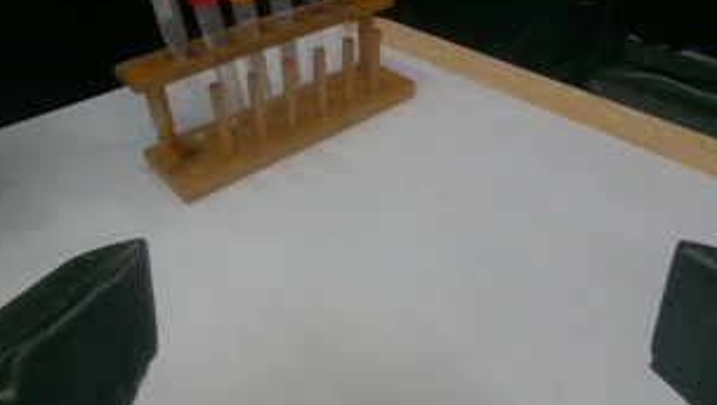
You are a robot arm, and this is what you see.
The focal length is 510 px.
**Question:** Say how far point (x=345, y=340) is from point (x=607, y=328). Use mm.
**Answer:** 146

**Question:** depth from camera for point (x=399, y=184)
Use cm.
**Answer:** 38.7

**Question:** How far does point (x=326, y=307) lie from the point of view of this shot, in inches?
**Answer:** 11.6

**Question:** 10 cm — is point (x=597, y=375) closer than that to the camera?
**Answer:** No

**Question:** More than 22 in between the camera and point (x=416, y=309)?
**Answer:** No

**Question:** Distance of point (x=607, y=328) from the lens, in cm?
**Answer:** 28.4

